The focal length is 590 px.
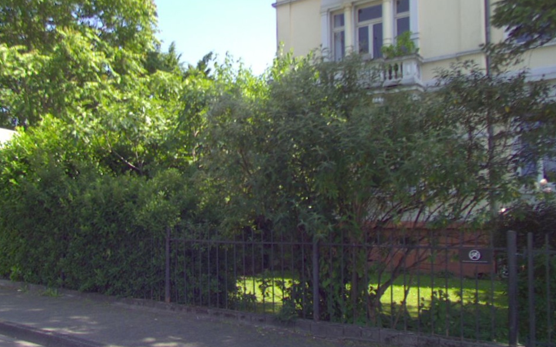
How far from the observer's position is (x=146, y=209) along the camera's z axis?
338 inches

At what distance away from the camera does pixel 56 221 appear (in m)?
9.33

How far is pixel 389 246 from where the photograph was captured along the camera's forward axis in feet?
22.1

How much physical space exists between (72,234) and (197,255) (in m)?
2.46

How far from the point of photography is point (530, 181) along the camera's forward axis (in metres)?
6.24

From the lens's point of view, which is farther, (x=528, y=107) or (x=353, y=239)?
(x=353, y=239)

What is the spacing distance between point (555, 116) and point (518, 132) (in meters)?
1.10

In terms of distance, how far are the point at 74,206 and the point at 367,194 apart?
4.69m

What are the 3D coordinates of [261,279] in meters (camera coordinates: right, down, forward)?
(-0.23, 1.35, 7.69)

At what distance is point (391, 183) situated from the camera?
24.0 ft

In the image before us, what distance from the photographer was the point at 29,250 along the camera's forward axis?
9.69 meters

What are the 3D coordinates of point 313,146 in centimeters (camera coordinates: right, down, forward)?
(36, -28, 663)

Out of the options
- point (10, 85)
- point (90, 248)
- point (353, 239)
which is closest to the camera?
point (353, 239)

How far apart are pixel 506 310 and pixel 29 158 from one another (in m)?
8.96

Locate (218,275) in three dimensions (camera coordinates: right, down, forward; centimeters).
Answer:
(-88, 147, 861)

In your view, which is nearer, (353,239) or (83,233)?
(353,239)

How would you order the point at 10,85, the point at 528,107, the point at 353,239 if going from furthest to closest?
1. the point at 10,85
2. the point at 353,239
3. the point at 528,107

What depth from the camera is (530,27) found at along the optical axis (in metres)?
6.56

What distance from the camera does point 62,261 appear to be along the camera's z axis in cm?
908

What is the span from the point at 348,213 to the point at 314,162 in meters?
0.83

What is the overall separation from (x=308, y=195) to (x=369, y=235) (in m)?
0.82

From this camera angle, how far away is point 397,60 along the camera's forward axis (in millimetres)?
17722

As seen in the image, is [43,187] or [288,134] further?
[43,187]
